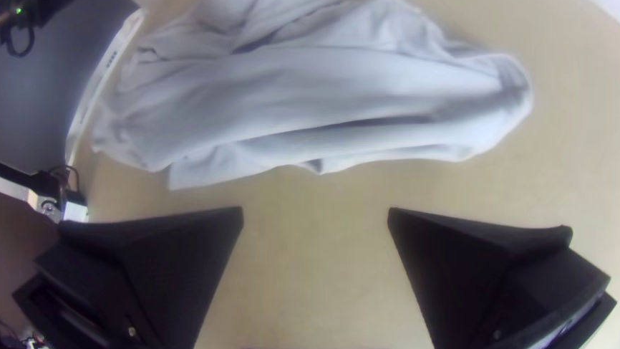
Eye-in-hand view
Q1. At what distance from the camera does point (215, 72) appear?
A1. 20.5 cm

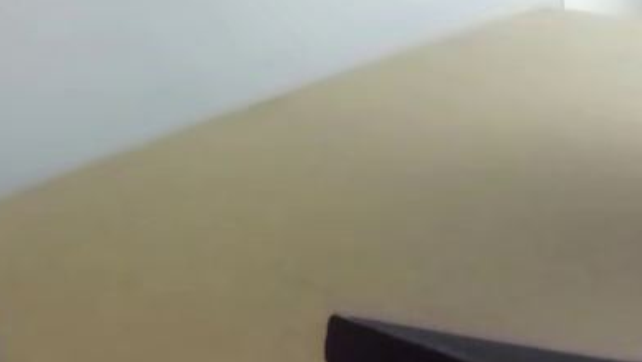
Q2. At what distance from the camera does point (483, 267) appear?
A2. 30.2 cm

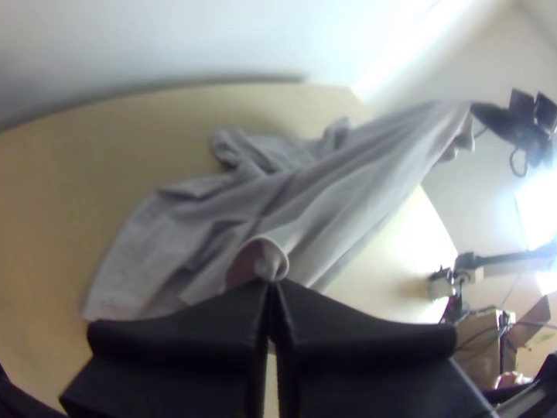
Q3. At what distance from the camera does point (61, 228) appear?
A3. 25.6 cm

